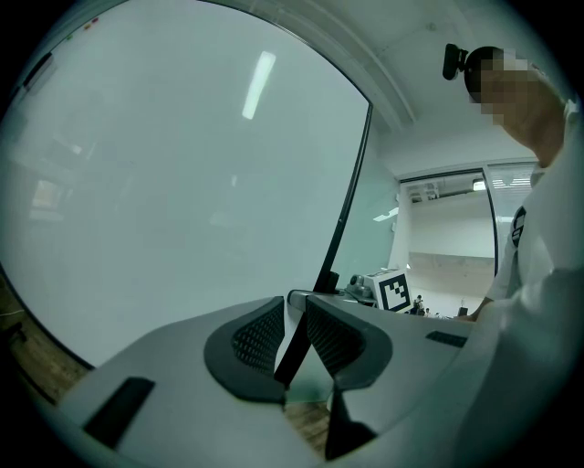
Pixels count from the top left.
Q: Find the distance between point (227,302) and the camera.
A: 5.7 inches.
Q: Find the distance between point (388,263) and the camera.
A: 42.7 inches.
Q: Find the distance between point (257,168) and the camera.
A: 6.3 inches.
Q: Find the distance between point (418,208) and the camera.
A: 96.6 inches.
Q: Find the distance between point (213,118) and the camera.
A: 5.0 inches.
